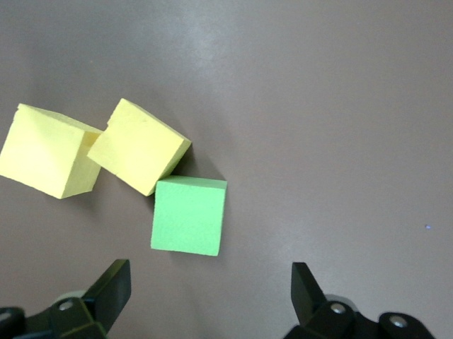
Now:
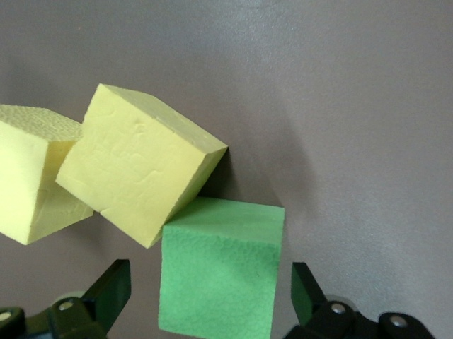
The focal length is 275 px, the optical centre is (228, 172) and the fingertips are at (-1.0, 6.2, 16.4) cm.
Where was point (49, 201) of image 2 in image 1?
[76, 171]
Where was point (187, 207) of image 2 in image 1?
[168, 176]
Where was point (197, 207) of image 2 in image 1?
[174, 177]
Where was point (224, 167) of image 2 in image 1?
[189, 155]
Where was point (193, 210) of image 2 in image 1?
[172, 178]
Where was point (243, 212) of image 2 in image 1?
[203, 180]
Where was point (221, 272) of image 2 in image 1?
[191, 207]
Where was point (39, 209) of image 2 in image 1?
[71, 175]
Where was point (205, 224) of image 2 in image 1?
[181, 182]
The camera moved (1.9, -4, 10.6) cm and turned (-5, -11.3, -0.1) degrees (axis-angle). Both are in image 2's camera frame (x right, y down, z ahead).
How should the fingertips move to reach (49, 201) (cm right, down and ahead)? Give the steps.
In image 1: (76, 171)
Lens distortion: small
Corrected for the turn = (76, 171) rotated by (5, 11.3, 0.1) degrees = (140, 148)
Shift in x = 140 − 49 = 91 px
Pixels from centre = 140 − 228 = -88 px
Depth = (focal length × move right − pixels from centre × move ahead) / shift = (275 × 1.9 − (-88) × 10.6) / 91 = (522.5 − (-932.8)) / 91 = 1455.3 / 91 = 16.0 cm
Right of the camera ≈ -10.6 cm
Down from the camera ≈ 1.7 cm
Offset = (right, down, depth) − fingertips = (-10.6, 1.7, 16.0) − (-1.0, 6.2, 16.4) = (-9.6, -4.5, -0.4) cm
Is that point where the fingertips would close? no
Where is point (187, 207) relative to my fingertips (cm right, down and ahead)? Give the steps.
In image 1: (168, 176)
Lens distortion: small
Corrected for the turn = (168, 176) rotated by (5, 11.3, 0.1) degrees = (223, 152)
Shift in y = 152 − 207 = -55 px
Pixels from centre = 152 − 172 = -20 px
Depth = (focal length × move down − pixels from centre × move ahead) / shift = (275 × (-4) − (-20) × 10.6) / (-55) = (-1100 − (-212)) / (-55) = -888 / (-55) = 16.1 cm
Right of the camera = (x − centre x) × depth / focal length = (187 − 228) × 16.1 / 275 = -2.4 cm
Down from the camera = (y − centre y) × depth / focal length = (207 − 172) × 16.1 / 275 = 2.0 cm
Offset = (right, down, depth) − fingertips = (-2.4, 2.0, 16.1) − (-1.0, 6.2, 16.4) = (-1.4, -4.2, -0.3) cm
Is that point where the fingertips would close? no
